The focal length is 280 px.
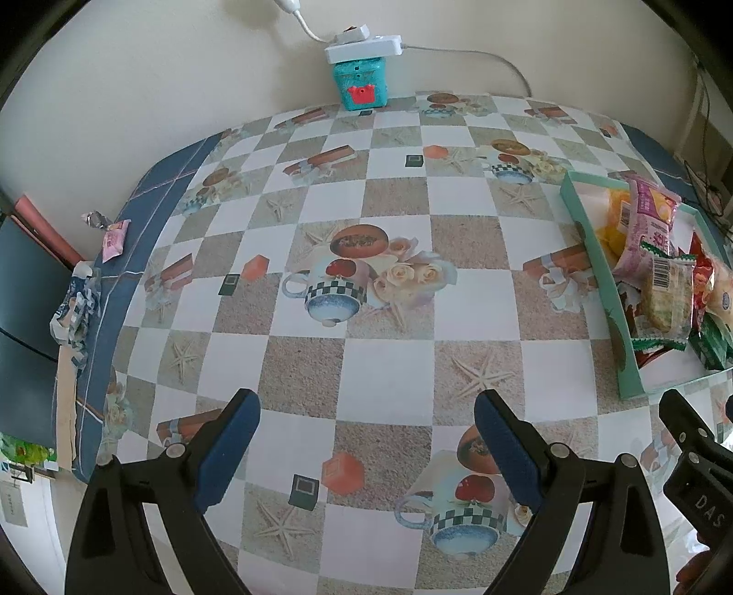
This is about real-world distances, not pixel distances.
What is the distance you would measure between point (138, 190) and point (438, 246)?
2.262ft

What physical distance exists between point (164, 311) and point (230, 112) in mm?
446

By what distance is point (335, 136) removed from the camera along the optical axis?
343mm

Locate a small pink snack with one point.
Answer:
(112, 240)

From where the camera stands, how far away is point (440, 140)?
0.300 metres

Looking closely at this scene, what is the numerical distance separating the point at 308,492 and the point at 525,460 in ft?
0.513

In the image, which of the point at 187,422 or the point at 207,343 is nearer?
the point at 187,422

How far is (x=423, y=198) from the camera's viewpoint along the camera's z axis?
10.20 inches

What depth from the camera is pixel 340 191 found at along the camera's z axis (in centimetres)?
28.5

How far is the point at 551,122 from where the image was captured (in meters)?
0.298

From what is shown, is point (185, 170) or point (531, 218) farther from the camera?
point (185, 170)

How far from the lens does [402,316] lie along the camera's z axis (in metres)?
0.212

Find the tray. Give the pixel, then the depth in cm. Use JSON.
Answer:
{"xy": [598, 268], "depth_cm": 18.2}

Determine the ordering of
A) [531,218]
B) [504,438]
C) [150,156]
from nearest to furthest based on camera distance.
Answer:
[504,438], [531,218], [150,156]

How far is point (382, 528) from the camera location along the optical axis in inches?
5.82

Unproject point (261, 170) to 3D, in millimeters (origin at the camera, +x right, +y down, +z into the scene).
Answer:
(-145, -203, 340)

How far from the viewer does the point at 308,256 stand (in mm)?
253

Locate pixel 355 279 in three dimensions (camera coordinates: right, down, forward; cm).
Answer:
(-0.8, -2.9, 23.3)

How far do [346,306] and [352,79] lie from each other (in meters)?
0.364
